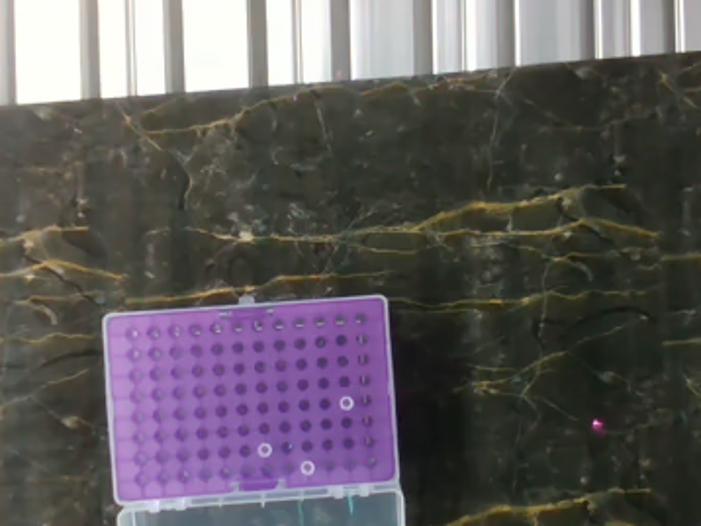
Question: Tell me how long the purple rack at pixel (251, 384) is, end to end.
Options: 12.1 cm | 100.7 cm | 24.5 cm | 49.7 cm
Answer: 12.1 cm

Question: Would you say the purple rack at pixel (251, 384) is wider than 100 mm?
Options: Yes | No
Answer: No

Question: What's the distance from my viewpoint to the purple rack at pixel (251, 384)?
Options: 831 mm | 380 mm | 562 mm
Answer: 380 mm

